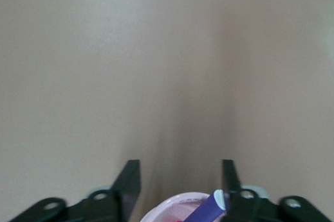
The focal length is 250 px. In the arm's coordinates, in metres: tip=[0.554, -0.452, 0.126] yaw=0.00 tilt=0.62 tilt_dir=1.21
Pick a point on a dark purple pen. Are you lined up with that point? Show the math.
Dark purple pen: pixel (205, 214)
Spot straight below the gripper: (158, 187)
Offset right in the picture ≈ 0.026 m
Offset up in the picture ≈ -0.026 m
Picture right, in the arm's axes = (cos(yaw), sin(yaw)) = (cos(0.00), sin(0.00)) = (1.000, 0.000)
Picture up, in the arm's axes = (-sin(yaw), cos(yaw)) = (0.000, 1.000)
Move = offset right × picture right + offset up × picture up = 0.026 × (1.000, 0.000) + (-0.026) × (0.000, 1.000) = (0.026, -0.026) m
Goal = tip + move = (0.554, -0.452) + (0.026, -0.026) = (0.580, -0.478) m
Distance to move = √(0.026² + (-0.026)²) = 0.037 m
Lined up (within 0.02 m)? 0.037 ≥ 0.02, so no
